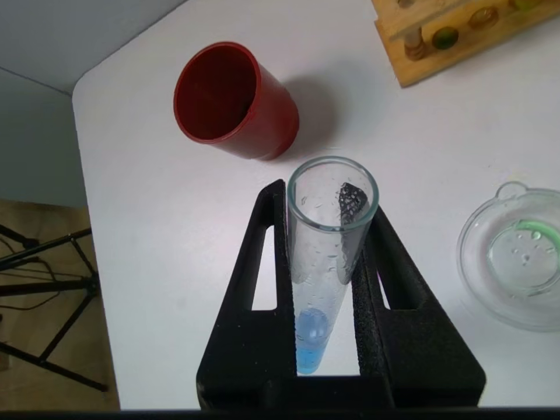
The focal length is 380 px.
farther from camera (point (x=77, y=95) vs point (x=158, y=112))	Point (x=77, y=95).
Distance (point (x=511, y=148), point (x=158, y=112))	368 mm.
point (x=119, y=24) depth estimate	450 mm.
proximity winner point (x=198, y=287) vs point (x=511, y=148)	Point (x=511, y=148).
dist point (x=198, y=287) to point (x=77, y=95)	332 mm.
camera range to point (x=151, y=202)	436 mm.
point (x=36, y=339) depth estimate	1739 mm.
